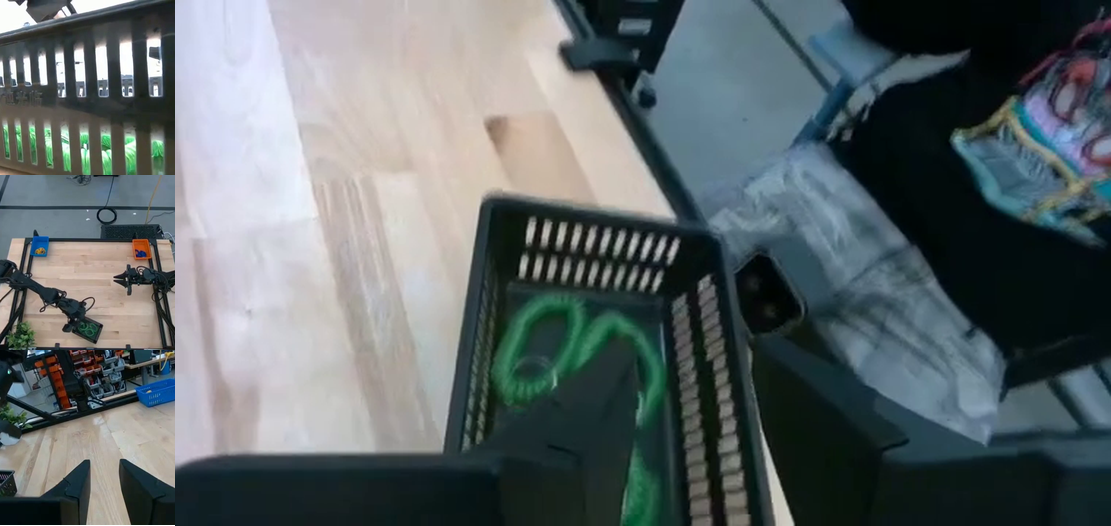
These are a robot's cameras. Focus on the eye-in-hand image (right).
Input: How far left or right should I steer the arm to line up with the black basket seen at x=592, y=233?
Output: left 3.6 cm
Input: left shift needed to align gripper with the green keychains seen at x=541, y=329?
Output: yes
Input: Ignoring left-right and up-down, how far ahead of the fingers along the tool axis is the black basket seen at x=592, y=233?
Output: 11.4 cm
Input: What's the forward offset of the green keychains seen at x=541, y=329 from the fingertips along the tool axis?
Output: 10.6 cm
